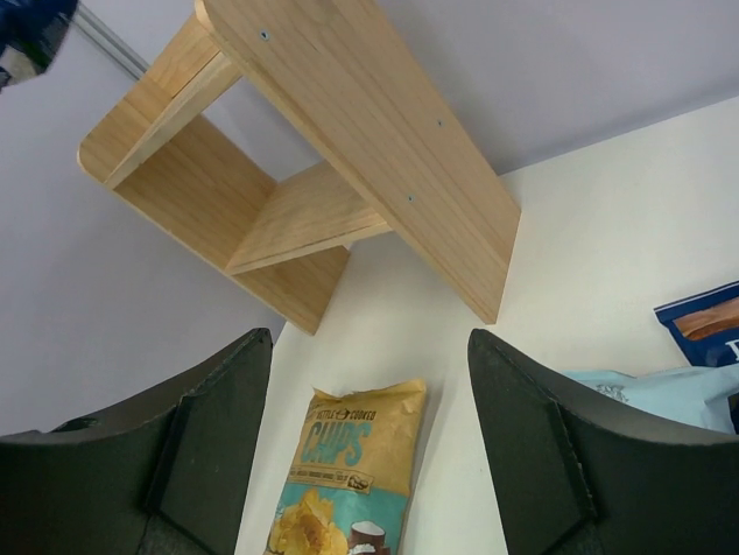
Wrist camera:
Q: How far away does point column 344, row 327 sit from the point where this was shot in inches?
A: approximately 32 inches
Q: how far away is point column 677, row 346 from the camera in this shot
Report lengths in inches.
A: approximately 17 inches
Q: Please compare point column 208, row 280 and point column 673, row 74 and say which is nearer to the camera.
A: point column 673, row 74
